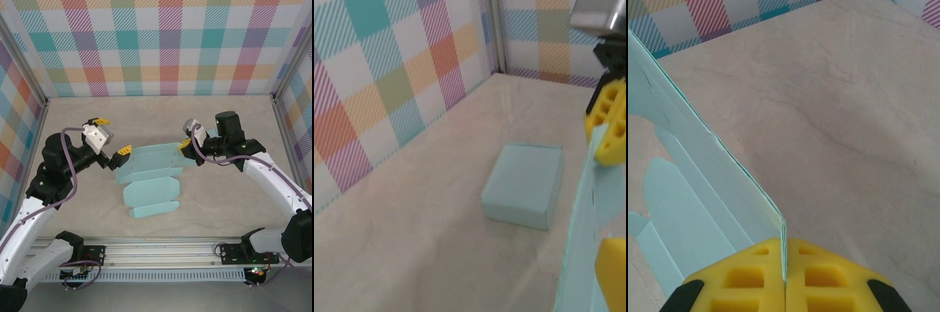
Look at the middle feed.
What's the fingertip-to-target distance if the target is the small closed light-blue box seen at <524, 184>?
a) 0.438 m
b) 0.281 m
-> a)
